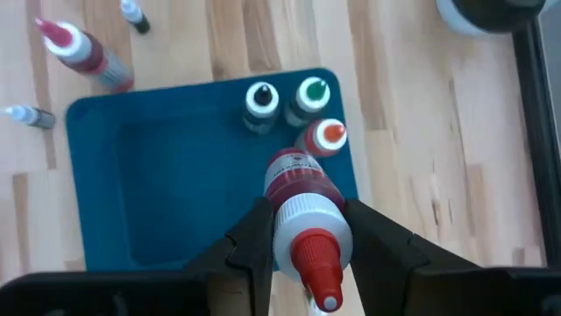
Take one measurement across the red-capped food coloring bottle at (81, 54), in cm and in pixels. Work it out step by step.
Physical size ≈ 3.2 cm
Edge pixels: (74, 69), (92, 36)
Apparent size = √((92 − 74)² + (69 − 36)²) = 38 px
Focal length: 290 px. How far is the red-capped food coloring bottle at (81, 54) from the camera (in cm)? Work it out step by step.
Distance from the camera = focal length × physical size ÷ apparent size = 290 × 3.2 ÷ 38 = 24.4 cm
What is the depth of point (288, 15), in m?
0.348
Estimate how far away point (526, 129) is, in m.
0.377
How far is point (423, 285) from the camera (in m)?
0.054
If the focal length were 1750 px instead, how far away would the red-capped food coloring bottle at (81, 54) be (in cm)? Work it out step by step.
Distance from the camera = focal length × physical size ÷ apparent size = 1750 × 3.2 ÷ 38 = 147.4 cm
